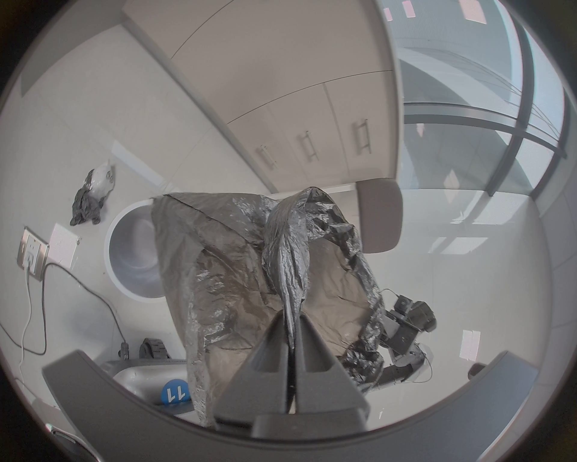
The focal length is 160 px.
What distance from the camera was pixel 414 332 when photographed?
6.67 inches

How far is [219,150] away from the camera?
2.227 feet

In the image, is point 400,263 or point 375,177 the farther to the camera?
point 400,263

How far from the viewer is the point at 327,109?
448mm

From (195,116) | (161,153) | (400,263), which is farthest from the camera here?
(400,263)

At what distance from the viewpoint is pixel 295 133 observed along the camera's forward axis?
0.57 metres

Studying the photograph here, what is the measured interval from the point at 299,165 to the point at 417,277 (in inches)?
47.03

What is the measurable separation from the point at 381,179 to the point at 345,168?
183 mm

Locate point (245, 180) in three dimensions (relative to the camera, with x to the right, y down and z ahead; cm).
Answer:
(-25.4, -29.4, 85.4)

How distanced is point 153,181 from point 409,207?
188.6 centimetres

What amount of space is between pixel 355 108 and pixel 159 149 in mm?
713

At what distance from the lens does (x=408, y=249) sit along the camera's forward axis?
1.11m

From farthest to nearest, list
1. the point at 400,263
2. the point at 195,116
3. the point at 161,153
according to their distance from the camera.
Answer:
the point at 400,263 > the point at 195,116 > the point at 161,153

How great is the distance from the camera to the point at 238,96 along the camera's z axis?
0.45m

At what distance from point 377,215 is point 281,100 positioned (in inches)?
23.62

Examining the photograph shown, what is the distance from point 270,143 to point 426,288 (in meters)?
1.42

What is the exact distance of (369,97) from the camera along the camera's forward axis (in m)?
0.37

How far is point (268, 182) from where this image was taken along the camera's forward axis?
0.91m

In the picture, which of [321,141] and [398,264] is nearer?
[321,141]

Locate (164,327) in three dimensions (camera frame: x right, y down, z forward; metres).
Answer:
(-0.496, 0.384, 0.450)

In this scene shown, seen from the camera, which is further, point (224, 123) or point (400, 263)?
point (400, 263)

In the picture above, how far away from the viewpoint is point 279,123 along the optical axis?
0.54 metres

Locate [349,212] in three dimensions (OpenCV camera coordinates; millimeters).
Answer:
(395, -120, 985)
